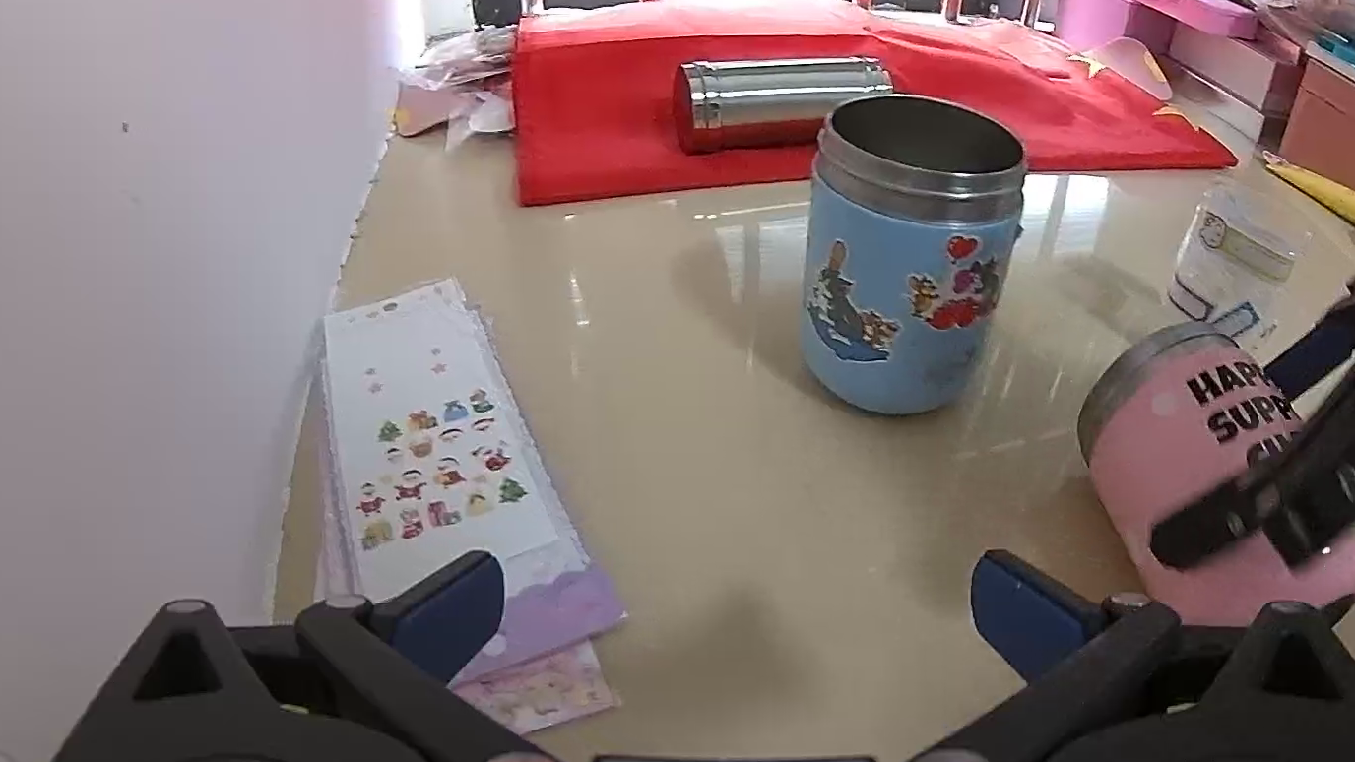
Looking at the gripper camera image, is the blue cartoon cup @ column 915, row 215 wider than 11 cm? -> No.
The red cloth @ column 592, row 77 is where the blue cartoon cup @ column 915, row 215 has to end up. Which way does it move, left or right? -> Left.
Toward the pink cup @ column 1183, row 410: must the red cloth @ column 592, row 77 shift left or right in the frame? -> Right.
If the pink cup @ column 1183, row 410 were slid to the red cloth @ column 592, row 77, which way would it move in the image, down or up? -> Up.
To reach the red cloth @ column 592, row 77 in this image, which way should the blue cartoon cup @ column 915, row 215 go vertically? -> Up.
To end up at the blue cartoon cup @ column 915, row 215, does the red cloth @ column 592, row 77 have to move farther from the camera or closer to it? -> Closer.
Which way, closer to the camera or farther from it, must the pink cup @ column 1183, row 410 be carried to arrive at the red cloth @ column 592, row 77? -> Farther.
